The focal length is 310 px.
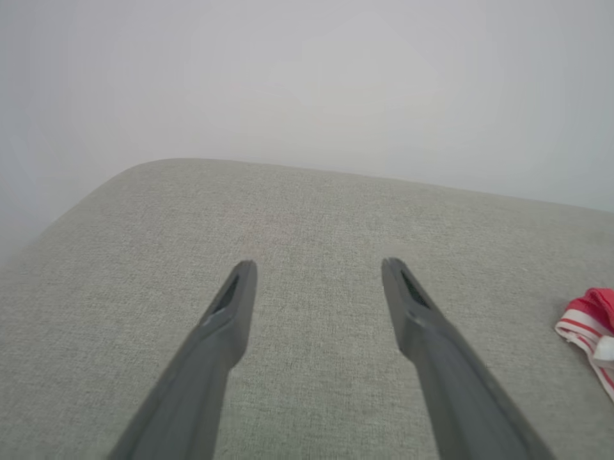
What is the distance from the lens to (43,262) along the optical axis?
0.802 ft

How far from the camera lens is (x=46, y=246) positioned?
0.853ft

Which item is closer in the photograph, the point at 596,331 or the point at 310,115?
the point at 596,331

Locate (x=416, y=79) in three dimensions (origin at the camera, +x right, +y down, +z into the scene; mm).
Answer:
(158, -222, 439)

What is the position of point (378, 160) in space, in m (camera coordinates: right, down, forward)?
(0.118, -0.119, 0.514)

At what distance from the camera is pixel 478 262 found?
9.79 inches

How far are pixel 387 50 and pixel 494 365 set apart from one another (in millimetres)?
411

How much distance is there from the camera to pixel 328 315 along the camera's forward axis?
0.691 ft

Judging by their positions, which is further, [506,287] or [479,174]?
[479,174]

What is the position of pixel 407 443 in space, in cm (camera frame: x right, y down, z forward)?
(5.0, 10.9, 15.6)

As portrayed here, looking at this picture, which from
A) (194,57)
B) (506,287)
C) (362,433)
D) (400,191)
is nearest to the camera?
(362,433)

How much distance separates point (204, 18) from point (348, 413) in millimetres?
490

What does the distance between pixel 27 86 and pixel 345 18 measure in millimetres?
499

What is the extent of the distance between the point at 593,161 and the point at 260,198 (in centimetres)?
55.9

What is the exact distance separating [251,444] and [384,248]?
167mm

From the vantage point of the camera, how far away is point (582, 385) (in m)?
0.17

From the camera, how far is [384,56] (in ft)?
1.40

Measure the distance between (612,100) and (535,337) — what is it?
472mm

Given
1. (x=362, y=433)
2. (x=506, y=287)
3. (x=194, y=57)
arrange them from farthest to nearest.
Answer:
(x=194, y=57), (x=506, y=287), (x=362, y=433)

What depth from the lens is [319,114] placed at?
18.82 inches

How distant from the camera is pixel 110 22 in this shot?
1.393ft

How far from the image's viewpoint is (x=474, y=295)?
22.3cm

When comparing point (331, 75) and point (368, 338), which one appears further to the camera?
point (331, 75)
